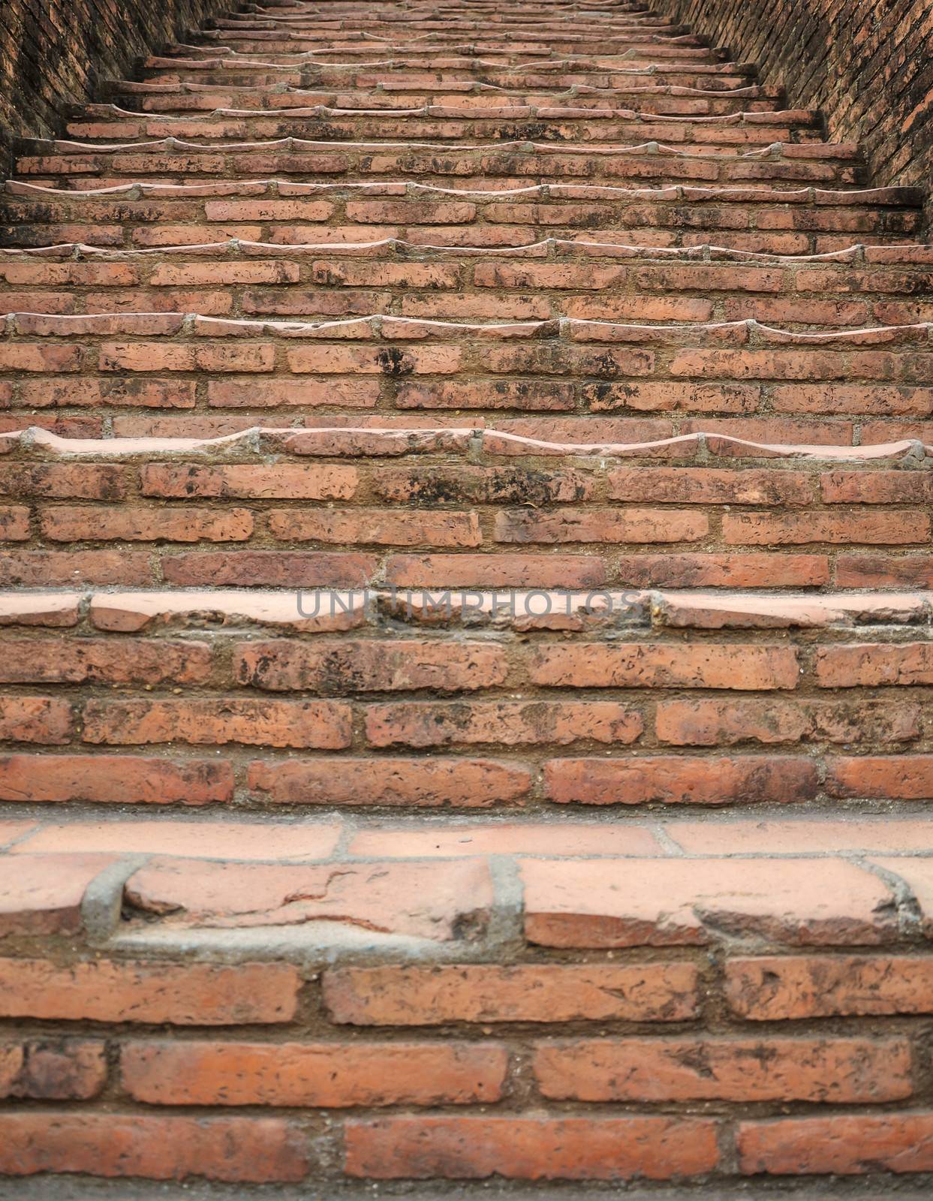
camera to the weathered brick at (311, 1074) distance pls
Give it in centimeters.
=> approximately 84.8 cm
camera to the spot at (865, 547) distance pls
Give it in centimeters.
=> approximately 118.0 cm
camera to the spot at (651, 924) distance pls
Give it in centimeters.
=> approximately 85.6 cm
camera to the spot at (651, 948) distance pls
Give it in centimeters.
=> approximately 85.9 cm
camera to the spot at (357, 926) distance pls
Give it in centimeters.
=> approximately 86.3 cm
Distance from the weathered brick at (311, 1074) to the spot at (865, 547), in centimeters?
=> approximately 73.6 cm
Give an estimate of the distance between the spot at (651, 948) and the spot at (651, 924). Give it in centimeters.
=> approximately 1.9 cm
